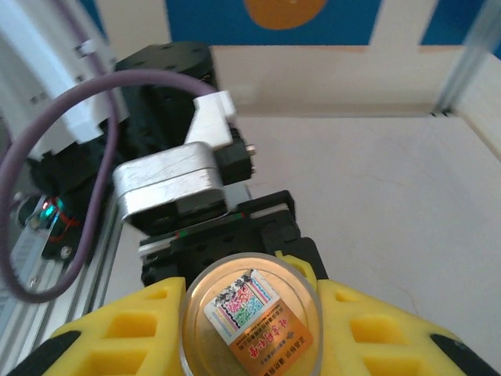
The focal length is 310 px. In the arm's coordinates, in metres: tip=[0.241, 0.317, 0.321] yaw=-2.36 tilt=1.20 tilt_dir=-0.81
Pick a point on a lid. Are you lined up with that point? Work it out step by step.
Lid: at (251, 312)
Where the gripper would land if it went straight down: (253, 298)
Error right in the picture ~ -0.002 m
Error up in the picture ~ -0.012 m
Picture right, in the arm's axes = (cos(yaw), sin(yaw)) = (cos(-2.36), sin(-2.36)) = (-0.710, -0.704)
Picture up, in the arm's axes = (-sin(yaw), cos(yaw)) = (0.704, -0.710)
Move = error right * picture right + error up * picture up = -0.002 * (-0.710, -0.704) + (-0.012) * (0.704, -0.710) = (-0.007, 0.010) m
Goal = tip + move = (0.241, 0.317) + (-0.007, 0.010) = (0.234, 0.327) m
Distance to move = sqrt((-0.007)**2 + 0.010**2) = 0.012 m
Lined up (within 0.02 m)? 0.012 < 0.02, so yes
